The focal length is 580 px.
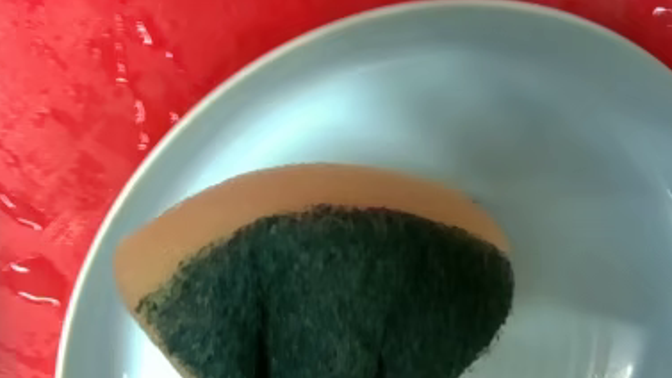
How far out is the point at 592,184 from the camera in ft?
0.534

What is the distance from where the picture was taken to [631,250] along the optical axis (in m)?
0.169

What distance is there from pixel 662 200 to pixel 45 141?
16.4 centimetres

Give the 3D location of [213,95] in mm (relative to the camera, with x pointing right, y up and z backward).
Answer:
(-28, 21, -131)

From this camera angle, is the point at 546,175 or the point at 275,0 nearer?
the point at 275,0

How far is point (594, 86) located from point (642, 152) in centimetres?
2.6

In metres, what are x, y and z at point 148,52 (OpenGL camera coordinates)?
(-0.042, 0.031, -0.133)

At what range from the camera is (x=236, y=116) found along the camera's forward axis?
13.5 centimetres

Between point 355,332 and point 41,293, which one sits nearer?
point 355,332

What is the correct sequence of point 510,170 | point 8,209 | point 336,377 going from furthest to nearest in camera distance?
point 510,170, point 8,209, point 336,377

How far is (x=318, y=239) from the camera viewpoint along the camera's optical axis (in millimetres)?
76

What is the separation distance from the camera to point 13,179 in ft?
0.427

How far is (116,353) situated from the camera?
14.1 cm

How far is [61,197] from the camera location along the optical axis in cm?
13.3

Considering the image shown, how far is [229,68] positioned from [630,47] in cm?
9.8

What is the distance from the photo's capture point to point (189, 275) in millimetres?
74

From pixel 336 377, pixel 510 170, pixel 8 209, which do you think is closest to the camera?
pixel 336 377

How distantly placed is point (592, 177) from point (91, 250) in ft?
0.436

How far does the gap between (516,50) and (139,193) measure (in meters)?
0.096

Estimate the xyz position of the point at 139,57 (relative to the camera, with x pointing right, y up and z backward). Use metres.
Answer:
(-0.044, 0.029, -0.132)

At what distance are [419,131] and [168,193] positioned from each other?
0.210 ft

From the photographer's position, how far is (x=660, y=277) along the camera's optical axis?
17.3 centimetres

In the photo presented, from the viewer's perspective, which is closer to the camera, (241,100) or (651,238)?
(241,100)
